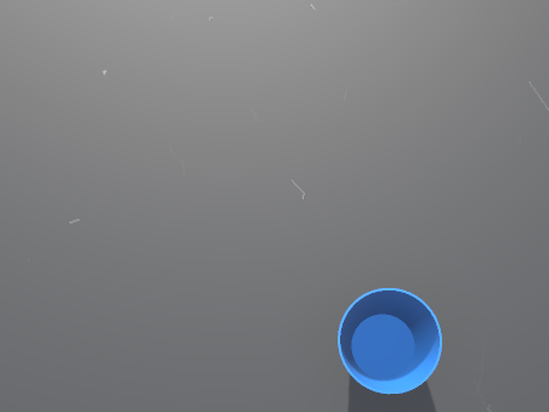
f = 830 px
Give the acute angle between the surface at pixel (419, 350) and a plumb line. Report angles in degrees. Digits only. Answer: 10
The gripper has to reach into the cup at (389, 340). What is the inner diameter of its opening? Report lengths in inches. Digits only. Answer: 1.9
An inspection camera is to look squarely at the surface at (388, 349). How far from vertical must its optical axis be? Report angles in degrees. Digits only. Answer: 0
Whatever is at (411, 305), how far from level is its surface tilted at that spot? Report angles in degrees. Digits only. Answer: 82
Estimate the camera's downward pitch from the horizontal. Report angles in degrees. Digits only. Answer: 77
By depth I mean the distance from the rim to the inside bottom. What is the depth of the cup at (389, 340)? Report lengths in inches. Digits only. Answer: 1.9
